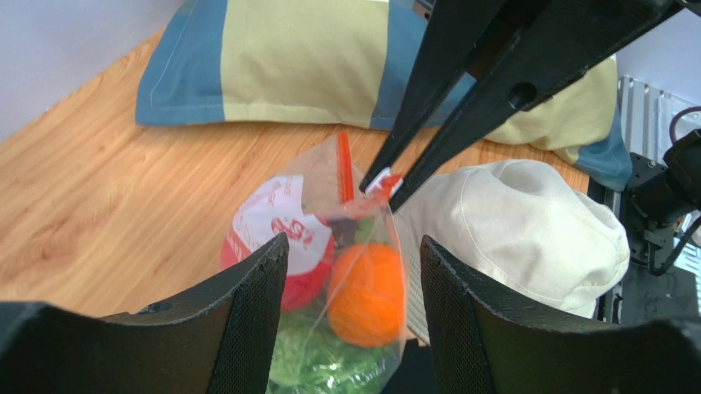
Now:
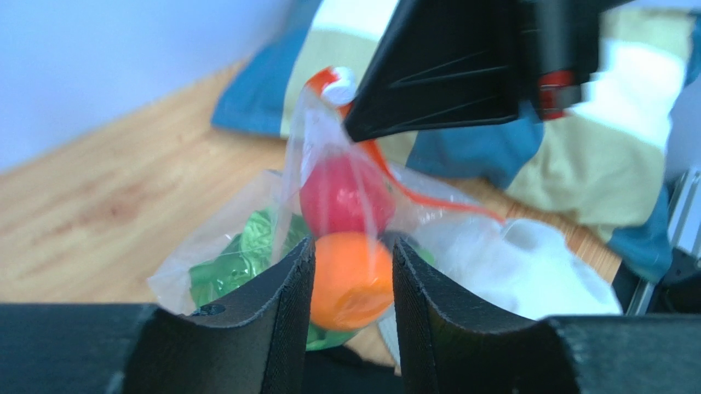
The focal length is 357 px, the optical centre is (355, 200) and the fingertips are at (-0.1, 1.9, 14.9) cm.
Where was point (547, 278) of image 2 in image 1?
[562, 217]
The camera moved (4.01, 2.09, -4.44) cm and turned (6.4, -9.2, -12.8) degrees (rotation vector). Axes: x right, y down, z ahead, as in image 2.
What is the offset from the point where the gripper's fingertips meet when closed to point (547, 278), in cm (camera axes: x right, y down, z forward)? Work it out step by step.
Same point in image 1: (562, 217)
Lens distortion: small
With the camera's turn undone = (562, 217) rotated by (-6.4, 9.2, 12.8) degrees = (637, 321)
Shift in x = 637 - 547 = 90 px
Pixels from centre = 637 - 355 = 282 px
Depth = (focal length * move right - pixels from centre * move ahead) / shift = (357 * 4.01 - 282 * (-4.44)) / 90 = (1431.57 - (-1252.08)) / 90 = 2683.65 / 90 = 29.8 cm
Right of the camera: about 16.2 cm
Down from the camera: about 6.6 cm
Offset = (right, down, depth) - fingertips = (16.2, 6.6, 29.8) - (-0.1, 1.9, 14.9) = (16.3, 4.7, 14.9) cm
Between the fingers? no
